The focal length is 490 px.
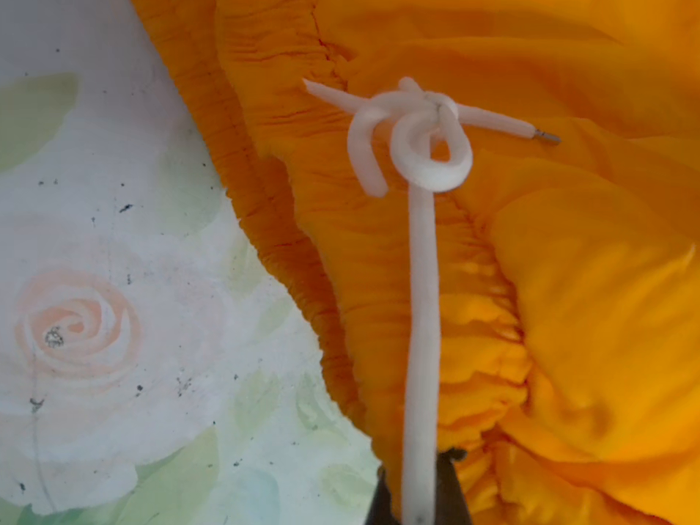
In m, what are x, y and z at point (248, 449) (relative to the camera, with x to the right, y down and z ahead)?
(-0.045, 0.080, 0.249)

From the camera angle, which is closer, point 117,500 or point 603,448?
point 603,448

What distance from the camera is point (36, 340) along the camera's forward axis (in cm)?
21.5

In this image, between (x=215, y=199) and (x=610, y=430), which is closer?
(x=610, y=430)

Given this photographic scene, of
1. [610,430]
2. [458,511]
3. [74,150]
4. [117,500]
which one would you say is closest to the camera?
[458,511]

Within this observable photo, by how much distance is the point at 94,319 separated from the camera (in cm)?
22.1

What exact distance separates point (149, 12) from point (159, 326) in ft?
0.39

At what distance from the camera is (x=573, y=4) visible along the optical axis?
0.24 m

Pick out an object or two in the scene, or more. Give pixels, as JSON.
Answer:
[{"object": "white drawstring", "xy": [422, 322]}]

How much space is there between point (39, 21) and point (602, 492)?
9.37 inches

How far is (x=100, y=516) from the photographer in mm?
232

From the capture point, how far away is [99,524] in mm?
232

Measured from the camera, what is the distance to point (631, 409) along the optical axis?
100mm

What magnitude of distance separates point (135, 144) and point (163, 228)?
34 millimetres

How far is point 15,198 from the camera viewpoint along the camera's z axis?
0.21 meters

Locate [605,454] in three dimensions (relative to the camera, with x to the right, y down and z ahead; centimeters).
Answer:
(5.5, 3.8, 10.3)

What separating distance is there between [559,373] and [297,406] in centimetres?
17.5

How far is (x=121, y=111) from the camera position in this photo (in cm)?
21.3
